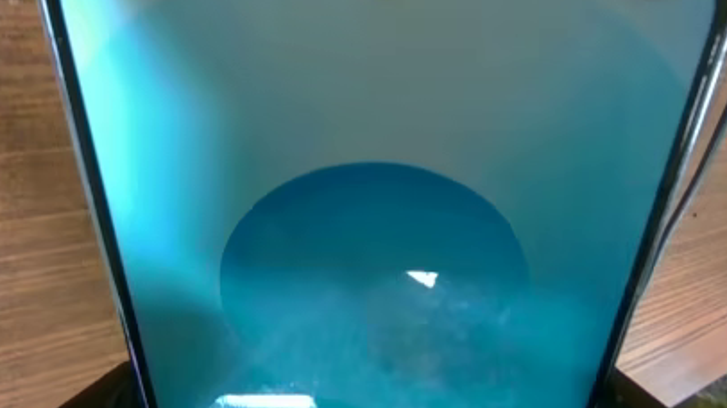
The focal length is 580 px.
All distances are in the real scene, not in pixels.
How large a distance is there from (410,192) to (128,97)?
0.032 m

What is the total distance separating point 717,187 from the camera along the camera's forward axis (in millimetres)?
287

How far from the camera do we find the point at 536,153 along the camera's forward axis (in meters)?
0.063

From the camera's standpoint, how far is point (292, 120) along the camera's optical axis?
0.202 ft

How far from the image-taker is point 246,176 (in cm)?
6.5

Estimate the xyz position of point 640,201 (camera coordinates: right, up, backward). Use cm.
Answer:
(3.1, 0.0, -6.6)

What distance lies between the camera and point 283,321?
0.075 m

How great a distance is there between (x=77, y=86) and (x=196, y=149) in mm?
13

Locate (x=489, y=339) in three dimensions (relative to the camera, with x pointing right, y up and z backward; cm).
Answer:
(1.7, -1.8, -7.6)

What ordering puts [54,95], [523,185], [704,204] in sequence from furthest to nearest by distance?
1. [704,204]
2. [54,95]
3. [523,185]

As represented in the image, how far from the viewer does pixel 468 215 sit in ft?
0.220

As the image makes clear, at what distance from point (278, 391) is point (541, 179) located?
4.6cm

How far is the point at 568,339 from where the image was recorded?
0.250 feet

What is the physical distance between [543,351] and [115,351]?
0.108 m

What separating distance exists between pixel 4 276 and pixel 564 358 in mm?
105

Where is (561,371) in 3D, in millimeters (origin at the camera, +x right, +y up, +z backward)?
(27, -23, -79)

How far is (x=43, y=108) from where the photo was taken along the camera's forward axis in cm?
10.0

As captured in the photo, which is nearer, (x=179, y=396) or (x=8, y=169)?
(x=179, y=396)

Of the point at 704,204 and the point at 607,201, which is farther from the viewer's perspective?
the point at 704,204

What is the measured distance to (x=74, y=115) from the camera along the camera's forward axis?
0.061 meters

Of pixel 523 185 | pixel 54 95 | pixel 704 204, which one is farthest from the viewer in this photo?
pixel 704 204

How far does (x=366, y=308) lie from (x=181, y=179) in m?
0.028
